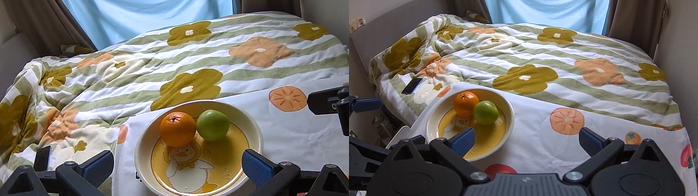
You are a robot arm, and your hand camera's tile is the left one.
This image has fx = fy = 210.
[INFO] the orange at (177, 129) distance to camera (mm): 327
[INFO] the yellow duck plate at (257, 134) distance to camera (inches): 11.7
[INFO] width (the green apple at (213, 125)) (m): 0.052
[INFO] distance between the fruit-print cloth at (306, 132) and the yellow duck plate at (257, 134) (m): 0.106
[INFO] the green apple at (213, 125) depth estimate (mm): 317
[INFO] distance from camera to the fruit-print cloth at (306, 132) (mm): 313
